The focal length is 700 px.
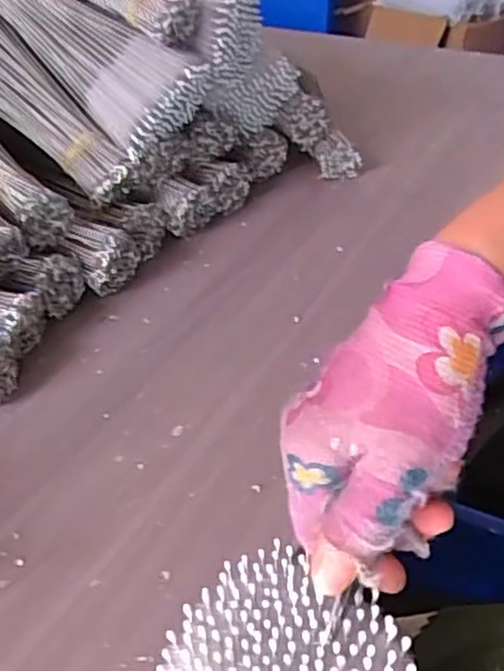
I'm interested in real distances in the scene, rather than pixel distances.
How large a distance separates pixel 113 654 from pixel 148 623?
2.0cm

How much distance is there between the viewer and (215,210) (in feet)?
2.099

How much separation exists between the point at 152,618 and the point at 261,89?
48.3cm

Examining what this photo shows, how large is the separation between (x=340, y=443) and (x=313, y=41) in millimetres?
968

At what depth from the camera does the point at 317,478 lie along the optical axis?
0.861 ft

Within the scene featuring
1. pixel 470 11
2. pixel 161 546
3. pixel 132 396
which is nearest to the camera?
pixel 161 546

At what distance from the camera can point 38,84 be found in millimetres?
560

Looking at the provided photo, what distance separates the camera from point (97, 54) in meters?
0.553

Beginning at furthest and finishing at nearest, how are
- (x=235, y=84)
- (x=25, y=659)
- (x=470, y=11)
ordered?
(x=470, y=11) > (x=235, y=84) > (x=25, y=659)

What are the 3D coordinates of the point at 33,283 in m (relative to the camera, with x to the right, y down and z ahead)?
(-0.154, -0.037, 0.497)

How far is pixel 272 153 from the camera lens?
69.2 centimetres

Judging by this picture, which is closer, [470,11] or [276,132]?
[276,132]

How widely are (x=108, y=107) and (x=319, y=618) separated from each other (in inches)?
16.62

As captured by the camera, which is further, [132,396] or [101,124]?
[101,124]

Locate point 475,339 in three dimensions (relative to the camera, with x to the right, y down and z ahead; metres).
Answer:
(0.082, 0.002, 0.254)

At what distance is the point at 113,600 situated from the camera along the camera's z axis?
0.339m

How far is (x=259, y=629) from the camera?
277mm

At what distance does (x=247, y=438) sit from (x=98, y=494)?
9.2 centimetres

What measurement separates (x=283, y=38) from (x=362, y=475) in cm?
95.6

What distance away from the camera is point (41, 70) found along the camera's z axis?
564 mm

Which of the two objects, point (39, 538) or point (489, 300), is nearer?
point (489, 300)

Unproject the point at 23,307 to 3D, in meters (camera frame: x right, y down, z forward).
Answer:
(-0.152, -0.019, 0.468)

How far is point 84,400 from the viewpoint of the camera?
17.75 inches
